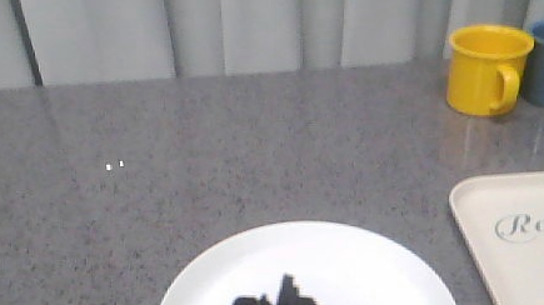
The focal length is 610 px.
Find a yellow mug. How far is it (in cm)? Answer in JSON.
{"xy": [489, 56], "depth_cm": 56.2}
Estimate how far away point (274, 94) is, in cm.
67.4
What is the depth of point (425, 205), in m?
0.496
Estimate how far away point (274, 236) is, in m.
0.452
